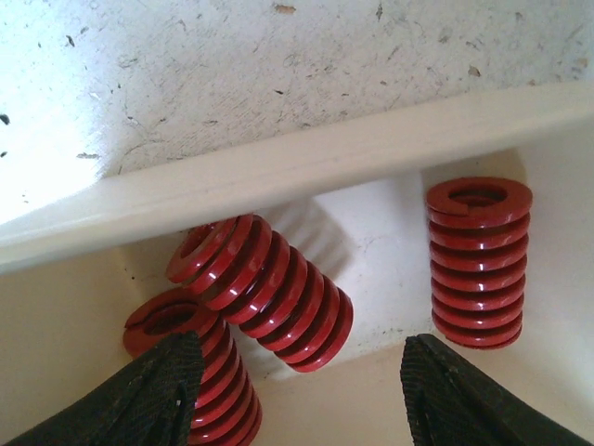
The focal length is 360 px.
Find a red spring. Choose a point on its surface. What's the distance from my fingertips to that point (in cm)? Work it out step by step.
Where the fingertips would meet: at (305, 354), depth ≈ 9.5 cm
Red spring: at (479, 217), depth ≈ 10.1 cm
Forward = object depth − fingertip depth = 10.1 − 9.5 = 0.6 cm
Right of the fingertips ≈ 4.9 cm
Down from the fingertips ≈ -3.6 cm
Total distance = √(forward² + right² + down²) = √(0.6² + 4.9² + (-3.6)²) = 6.1 cm
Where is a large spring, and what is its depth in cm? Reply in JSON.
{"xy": [227, 413], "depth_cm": 11.3}
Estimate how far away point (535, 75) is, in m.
0.120
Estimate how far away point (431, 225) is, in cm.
11.5
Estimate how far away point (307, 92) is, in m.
0.109
